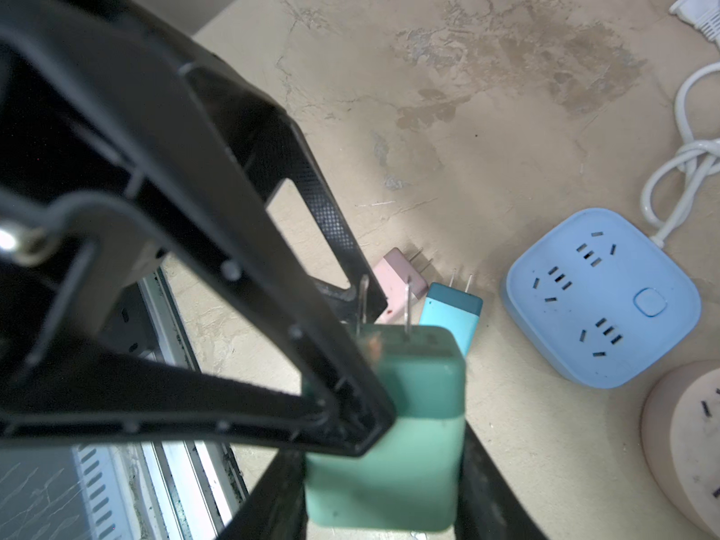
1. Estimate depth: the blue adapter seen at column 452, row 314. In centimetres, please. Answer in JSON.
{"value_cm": 22.0}
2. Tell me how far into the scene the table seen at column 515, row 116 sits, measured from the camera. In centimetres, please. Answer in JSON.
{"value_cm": 26.9}
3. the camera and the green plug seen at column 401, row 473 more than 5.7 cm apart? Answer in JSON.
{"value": true}
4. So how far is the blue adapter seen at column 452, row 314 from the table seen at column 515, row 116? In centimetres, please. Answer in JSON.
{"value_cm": 18.6}
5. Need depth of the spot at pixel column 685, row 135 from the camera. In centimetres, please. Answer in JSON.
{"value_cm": 21.8}
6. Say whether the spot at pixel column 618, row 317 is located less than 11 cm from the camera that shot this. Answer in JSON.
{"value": false}
